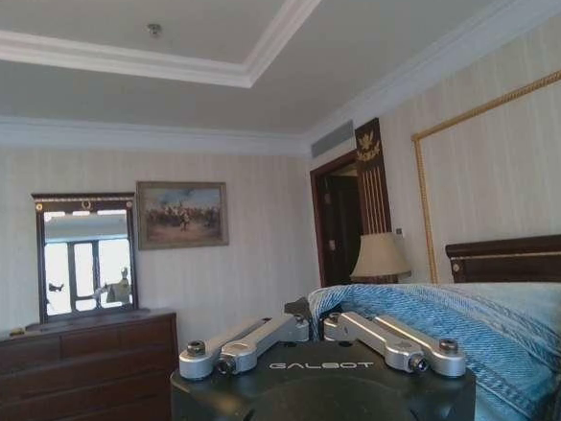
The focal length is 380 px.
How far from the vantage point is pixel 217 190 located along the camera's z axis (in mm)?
3668

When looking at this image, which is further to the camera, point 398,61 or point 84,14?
point 398,61

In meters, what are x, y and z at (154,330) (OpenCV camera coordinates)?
(-0.930, 0.888, 2.790)

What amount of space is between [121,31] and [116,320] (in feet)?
6.33

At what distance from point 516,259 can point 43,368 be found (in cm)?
296.5

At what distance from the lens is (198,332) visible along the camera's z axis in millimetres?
3391

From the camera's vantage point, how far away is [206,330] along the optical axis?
11.221ft

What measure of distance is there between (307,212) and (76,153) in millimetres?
2236

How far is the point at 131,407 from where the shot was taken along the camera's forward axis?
2.62 m

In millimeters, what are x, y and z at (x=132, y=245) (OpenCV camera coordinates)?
(-1260, 304, 3243)

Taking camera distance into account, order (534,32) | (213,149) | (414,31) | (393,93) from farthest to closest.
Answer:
(213,149) → (393,93) → (414,31) → (534,32)

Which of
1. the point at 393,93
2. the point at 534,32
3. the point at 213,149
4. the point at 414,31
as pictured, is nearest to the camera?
the point at 534,32

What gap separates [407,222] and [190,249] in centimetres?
191.6

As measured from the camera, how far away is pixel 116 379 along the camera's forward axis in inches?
103.17

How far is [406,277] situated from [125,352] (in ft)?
6.96

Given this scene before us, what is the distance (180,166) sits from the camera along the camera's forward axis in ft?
11.69

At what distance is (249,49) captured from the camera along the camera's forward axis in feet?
8.46

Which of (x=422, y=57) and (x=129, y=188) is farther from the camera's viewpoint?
(x=129, y=188)

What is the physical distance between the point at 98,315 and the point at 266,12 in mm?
2550

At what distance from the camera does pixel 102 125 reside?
3.28m

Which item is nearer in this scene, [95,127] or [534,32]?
[534,32]

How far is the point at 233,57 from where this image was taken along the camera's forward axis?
2.66 metres

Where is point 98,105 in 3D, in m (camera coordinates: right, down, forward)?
(-1.398, -0.802, 2.945)
